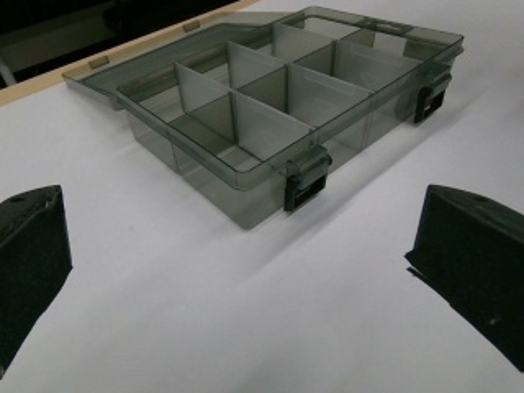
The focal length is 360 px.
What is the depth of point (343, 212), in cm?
19.0
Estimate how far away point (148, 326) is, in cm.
15.6
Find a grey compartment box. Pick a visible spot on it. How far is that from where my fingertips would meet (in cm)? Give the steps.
Where the fingertips would meet: at (247, 202), depth ~ 11.2 cm
Grey compartment box: at (251, 117), depth ~ 21.2 cm
Forward = object depth - fingertip depth = 21.2 - 11.2 = 10.0 cm
Right of the fingertips ~ 1.1 cm
Down from the fingertips ~ -4.9 cm
Straight-line distance = sqrt(forward**2 + right**2 + down**2) = sqrt(10.0**2 + 1.1**2 + (-4.9)**2) = 11.2 cm
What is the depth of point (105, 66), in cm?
36.0
